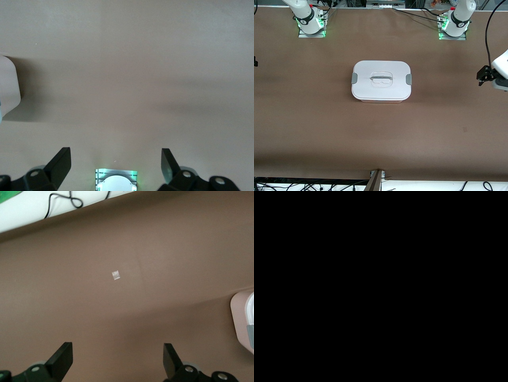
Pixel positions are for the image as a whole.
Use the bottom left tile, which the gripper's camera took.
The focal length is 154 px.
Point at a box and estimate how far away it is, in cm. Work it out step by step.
Position in the image: (239, 318)
Edge pixels: (242, 291), (242, 344)
Size in pixels = 344 - 291 = 53 px
Actual size ≈ 16.8 cm
Distance from the camera = focal length × actual size / size in pixels = 154 × 16.8 / 53 = 48.8 cm
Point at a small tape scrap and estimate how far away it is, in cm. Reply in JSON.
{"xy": [116, 275], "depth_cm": 56.0}
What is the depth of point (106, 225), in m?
0.553
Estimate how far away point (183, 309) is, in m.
0.539
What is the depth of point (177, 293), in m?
0.539
